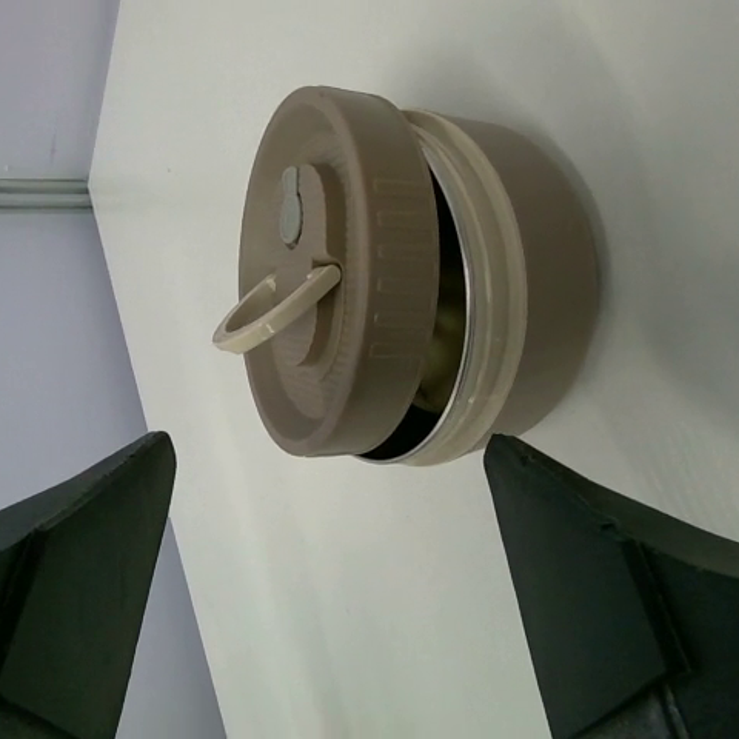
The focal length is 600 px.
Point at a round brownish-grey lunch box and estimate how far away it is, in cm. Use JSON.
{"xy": [533, 277], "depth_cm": 16.5}
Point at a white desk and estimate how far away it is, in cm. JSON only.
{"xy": [710, 123], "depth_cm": 14.6}
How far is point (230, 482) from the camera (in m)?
0.47
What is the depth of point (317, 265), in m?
0.17
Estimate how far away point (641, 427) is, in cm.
17.4
